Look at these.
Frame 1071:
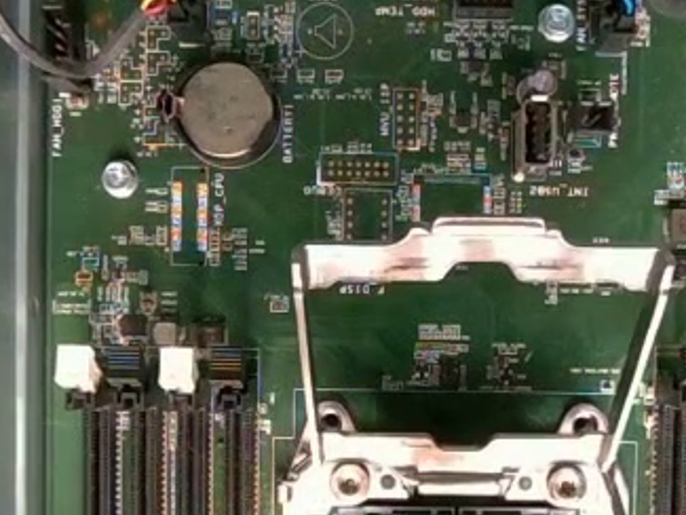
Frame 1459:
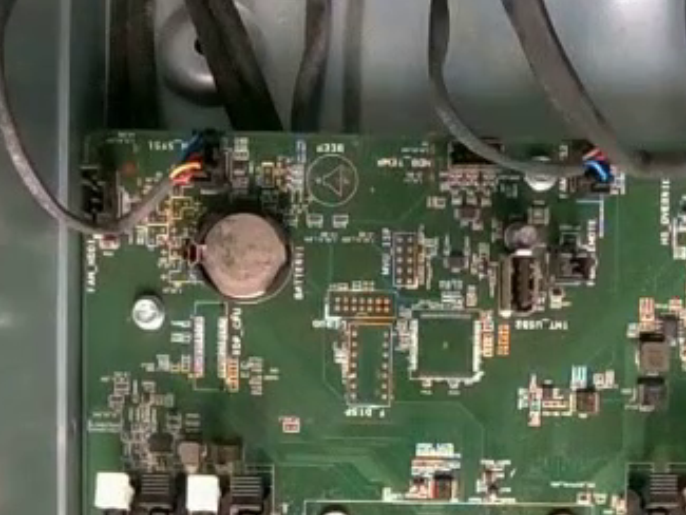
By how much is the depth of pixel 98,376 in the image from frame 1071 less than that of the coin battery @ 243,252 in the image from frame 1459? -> 27 millimeters
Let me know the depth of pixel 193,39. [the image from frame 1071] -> 189 millimeters
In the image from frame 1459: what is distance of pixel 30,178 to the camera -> 173 millimeters
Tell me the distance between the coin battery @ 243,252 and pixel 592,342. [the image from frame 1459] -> 87 millimeters
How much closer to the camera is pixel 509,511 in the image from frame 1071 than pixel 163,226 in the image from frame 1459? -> 36 millimeters
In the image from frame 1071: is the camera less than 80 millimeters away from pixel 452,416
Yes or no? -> no
